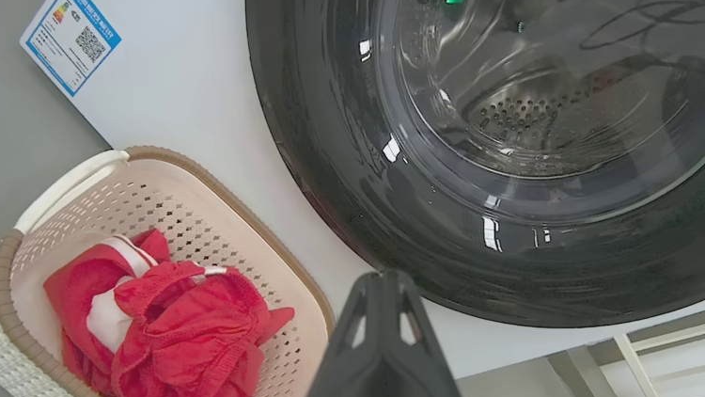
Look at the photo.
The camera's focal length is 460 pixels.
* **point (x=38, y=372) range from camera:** 31.1 cm
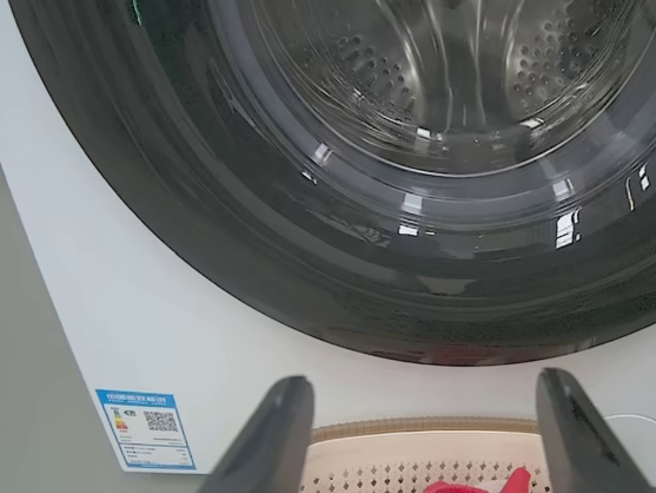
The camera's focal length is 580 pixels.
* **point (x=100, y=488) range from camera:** 59.2 cm
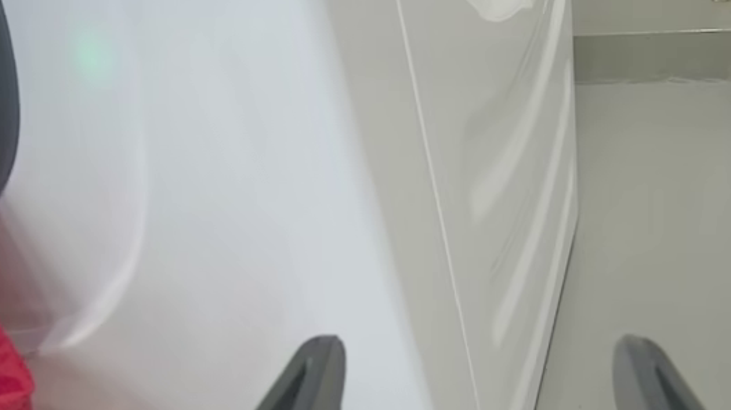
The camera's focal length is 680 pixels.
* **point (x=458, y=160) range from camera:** 29.4 cm
